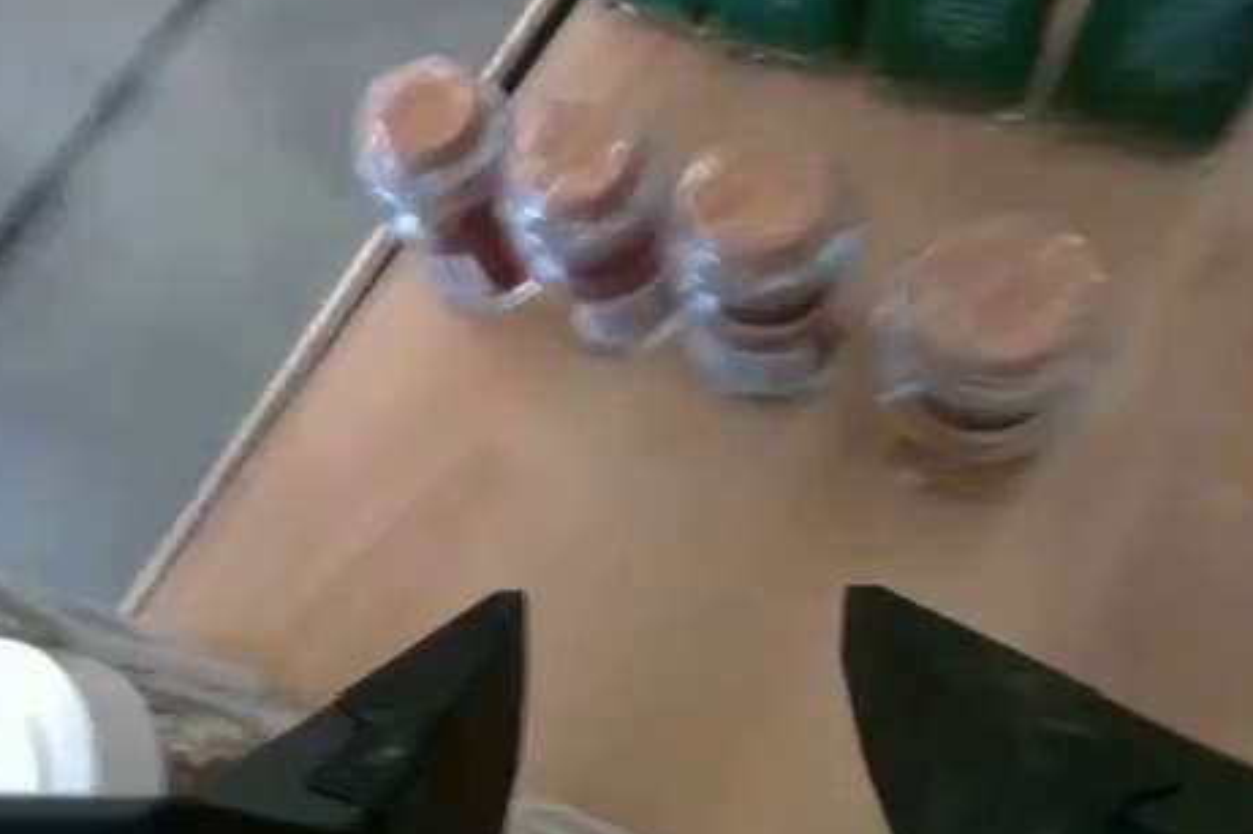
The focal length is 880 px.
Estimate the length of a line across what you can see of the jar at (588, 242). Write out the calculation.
Actual size ≈ 6.3 cm
Endpoints: (579, 105), (595, 349)
Size in pixels = √((595 - 579)² + (349 - 105)²) = 245 px
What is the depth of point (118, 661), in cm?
16.5
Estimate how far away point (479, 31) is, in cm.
157.0
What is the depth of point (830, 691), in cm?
19.5
